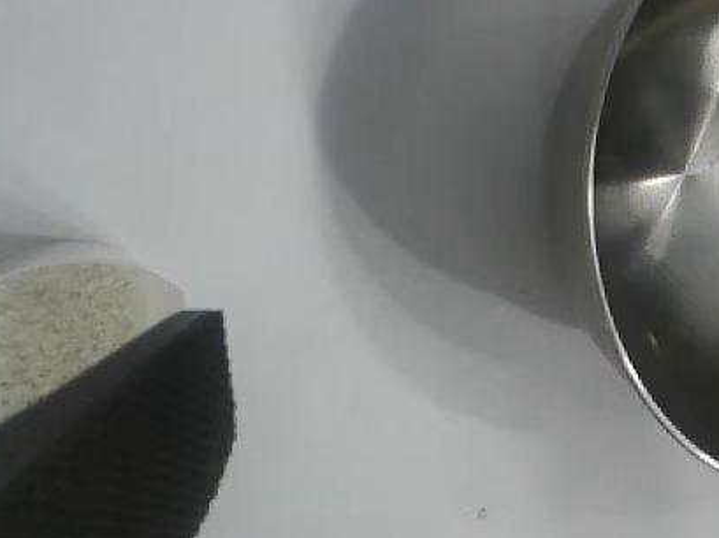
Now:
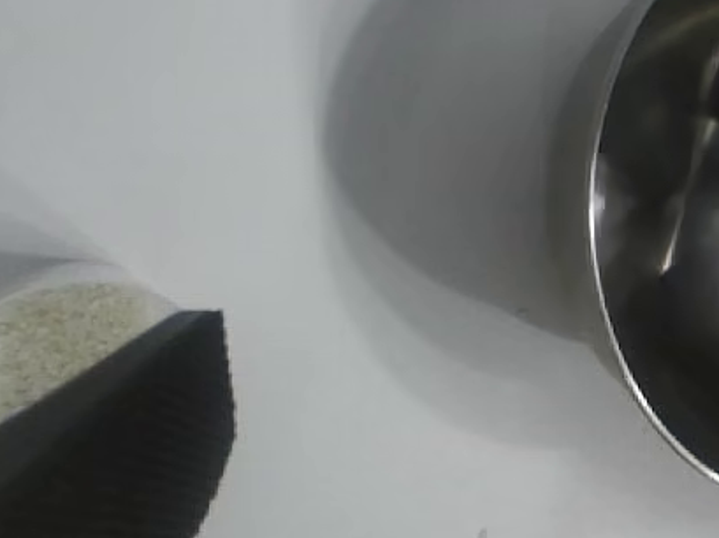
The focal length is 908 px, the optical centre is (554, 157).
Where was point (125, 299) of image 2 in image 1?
[122, 280]
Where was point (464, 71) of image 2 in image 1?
[461, 55]
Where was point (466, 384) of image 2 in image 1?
[463, 367]
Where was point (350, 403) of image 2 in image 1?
[347, 386]
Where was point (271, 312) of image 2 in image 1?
[268, 294]
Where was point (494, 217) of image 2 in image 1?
[491, 201]
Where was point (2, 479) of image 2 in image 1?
on the gripper
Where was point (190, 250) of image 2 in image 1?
[187, 232]
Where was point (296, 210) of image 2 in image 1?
[292, 193]
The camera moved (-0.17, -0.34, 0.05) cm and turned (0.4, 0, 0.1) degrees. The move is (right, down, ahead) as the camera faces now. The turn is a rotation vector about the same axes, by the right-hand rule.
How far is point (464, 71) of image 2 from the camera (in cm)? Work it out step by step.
Match in image 1: (461, 55)
Lens distortion: small
Corrected for the turn = (461, 55) rotated by (-0.4, 0, -0.1) degrees = (461, 62)
Shift in y = 62 - 71 = -9 px, too small to triangulate
Depth by eye ≈ 36.4 cm
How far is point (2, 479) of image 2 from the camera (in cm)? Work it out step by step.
Match in image 1: it moves with the camera, so can't triangulate
Depth by eye ≈ 7.9 cm
